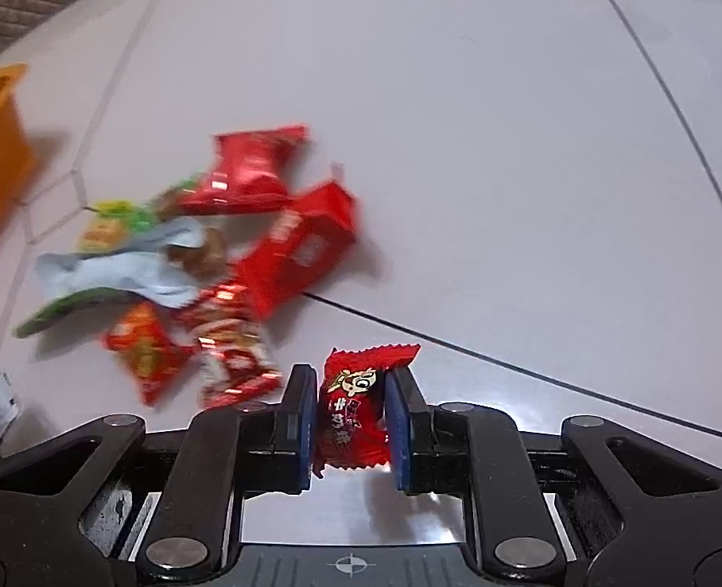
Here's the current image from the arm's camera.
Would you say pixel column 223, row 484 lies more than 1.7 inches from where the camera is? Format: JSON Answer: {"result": true}
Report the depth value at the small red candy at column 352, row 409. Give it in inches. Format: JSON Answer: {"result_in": 5.2}
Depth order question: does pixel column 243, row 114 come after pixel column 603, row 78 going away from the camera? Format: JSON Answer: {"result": true}
